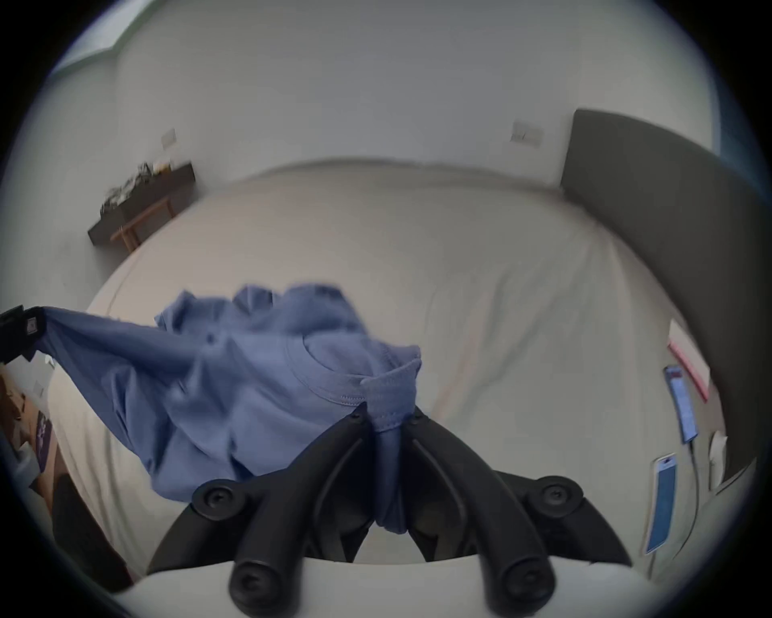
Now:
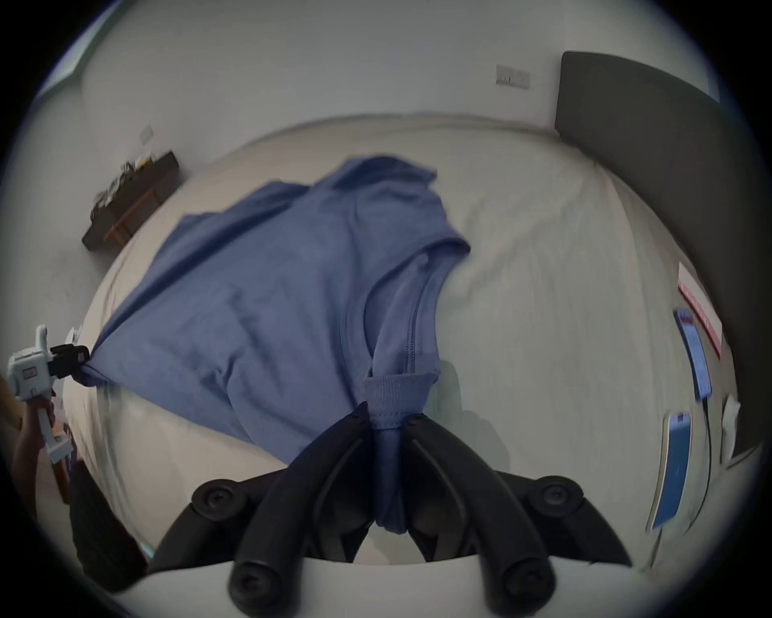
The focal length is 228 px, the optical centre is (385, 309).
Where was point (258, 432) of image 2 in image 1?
hidden
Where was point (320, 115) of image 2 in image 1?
[341, 159]
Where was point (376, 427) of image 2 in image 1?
on the gripper
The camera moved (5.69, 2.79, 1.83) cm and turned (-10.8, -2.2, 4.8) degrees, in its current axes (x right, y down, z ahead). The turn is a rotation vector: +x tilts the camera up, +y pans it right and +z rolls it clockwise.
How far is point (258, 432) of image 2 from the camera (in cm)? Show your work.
In image 1: hidden, so can't triangulate
Depth: about 14.2 cm
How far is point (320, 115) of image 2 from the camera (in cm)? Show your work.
In image 1: (341, 159)
Lens distortion: too large to triangulate
Depth: about 83.4 cm
